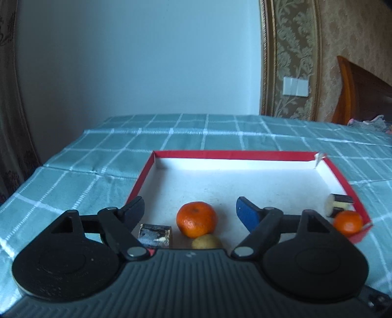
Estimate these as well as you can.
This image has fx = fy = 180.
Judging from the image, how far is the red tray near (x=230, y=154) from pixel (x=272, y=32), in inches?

27 in

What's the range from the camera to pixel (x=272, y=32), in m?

0.62 m

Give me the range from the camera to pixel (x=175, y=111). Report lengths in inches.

32 in

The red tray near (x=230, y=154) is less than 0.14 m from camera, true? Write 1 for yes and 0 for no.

0

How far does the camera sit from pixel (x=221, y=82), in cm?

78 cm

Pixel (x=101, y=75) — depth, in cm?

69 cm

